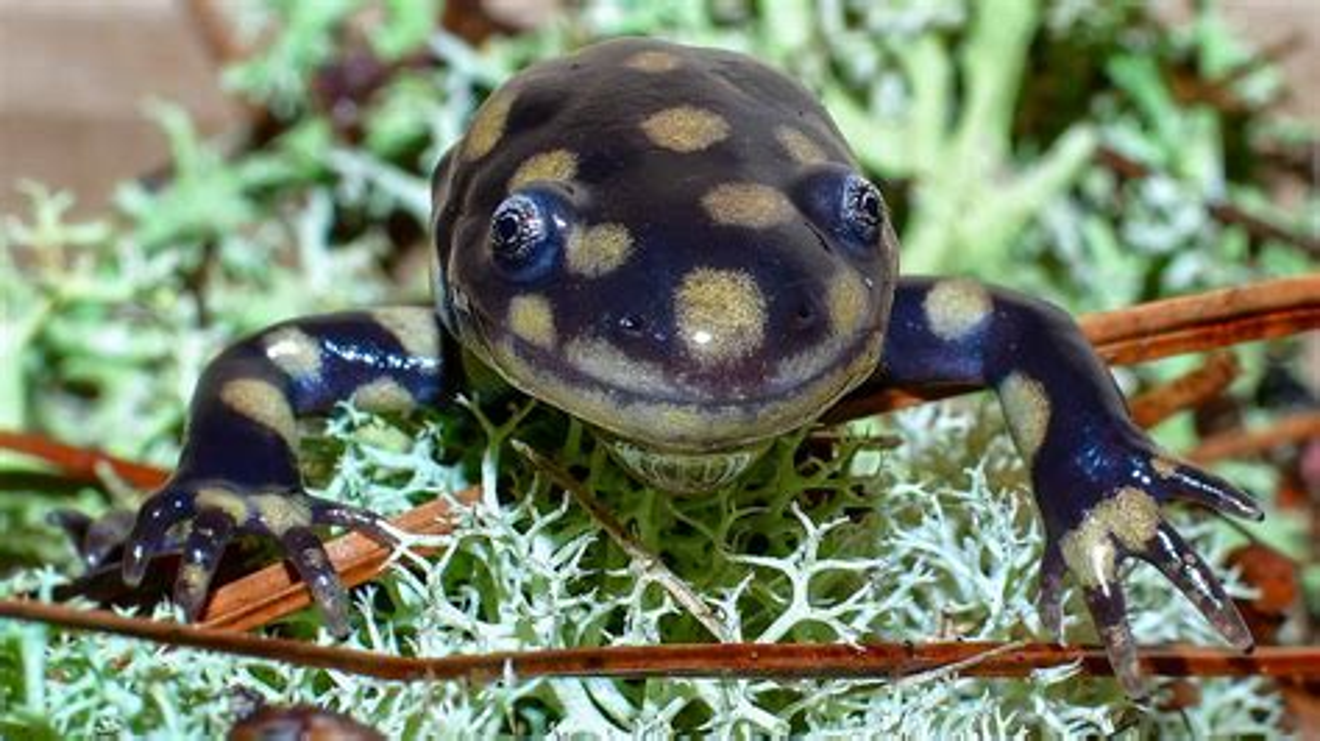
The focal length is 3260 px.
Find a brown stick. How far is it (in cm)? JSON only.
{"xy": [346, 561], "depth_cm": 18.2}
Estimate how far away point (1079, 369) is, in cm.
19.0
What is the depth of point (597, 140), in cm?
17.9
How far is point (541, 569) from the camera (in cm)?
17.9
